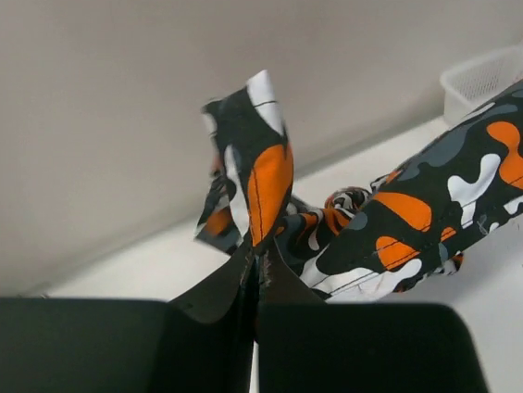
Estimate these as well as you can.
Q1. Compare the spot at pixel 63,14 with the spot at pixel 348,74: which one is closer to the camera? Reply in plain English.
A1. The spot at pixel 63,14 is nearer the lens.

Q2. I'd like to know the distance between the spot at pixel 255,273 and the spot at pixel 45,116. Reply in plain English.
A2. Looks like 40.3 cm.

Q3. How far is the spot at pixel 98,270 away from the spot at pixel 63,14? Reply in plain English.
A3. It's about 44.8 cm.

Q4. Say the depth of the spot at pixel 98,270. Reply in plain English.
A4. Looks like 65.5 cm.

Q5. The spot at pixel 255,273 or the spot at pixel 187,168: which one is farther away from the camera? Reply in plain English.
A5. The spot at pixel 187,168 is further away.

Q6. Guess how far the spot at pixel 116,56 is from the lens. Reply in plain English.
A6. I'd estimate 39.7 cm.

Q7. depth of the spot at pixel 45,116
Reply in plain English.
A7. It's about 40.7 cm away.

